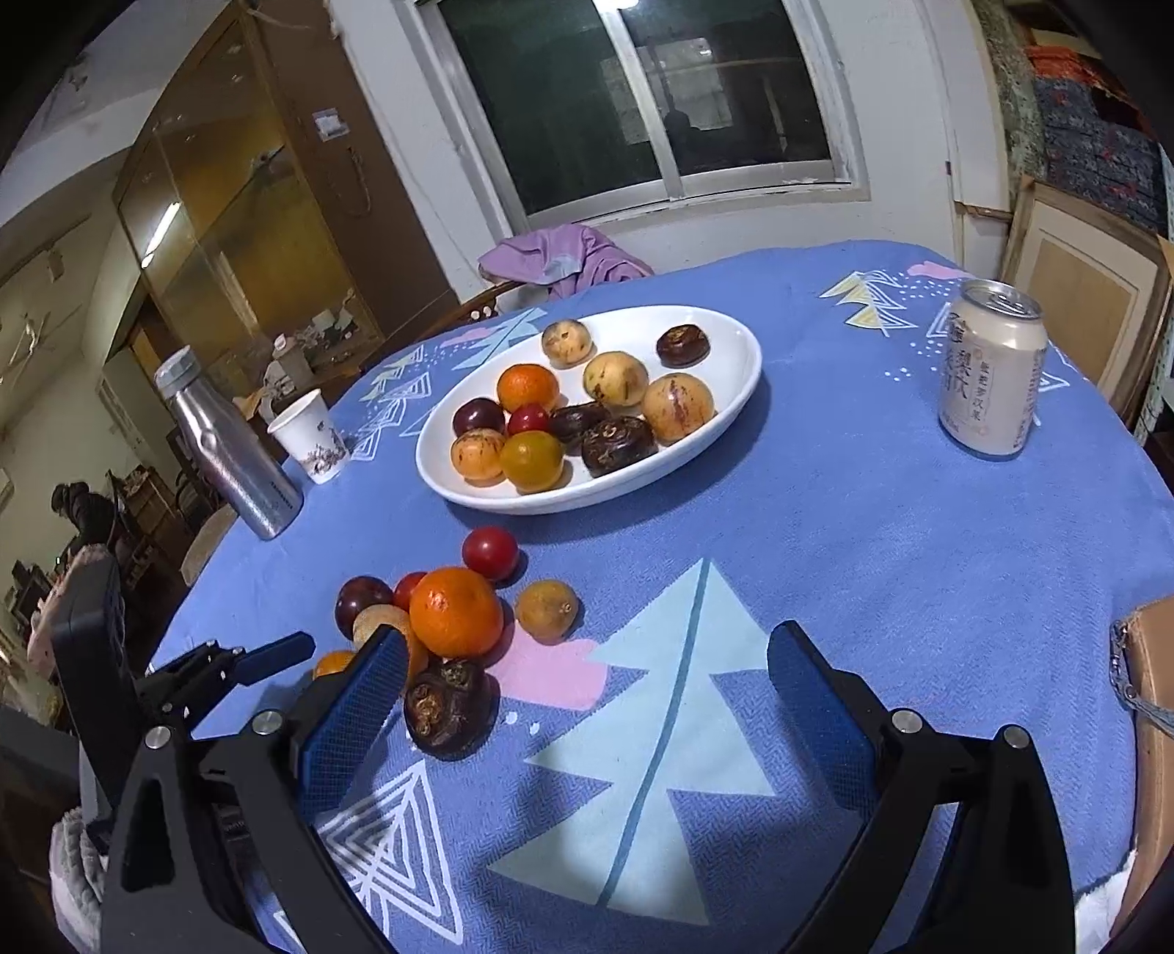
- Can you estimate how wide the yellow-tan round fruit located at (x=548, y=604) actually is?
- 2.8 cm
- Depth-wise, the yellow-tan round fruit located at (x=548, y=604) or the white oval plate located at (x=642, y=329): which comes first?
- the yellow-tan round fruit
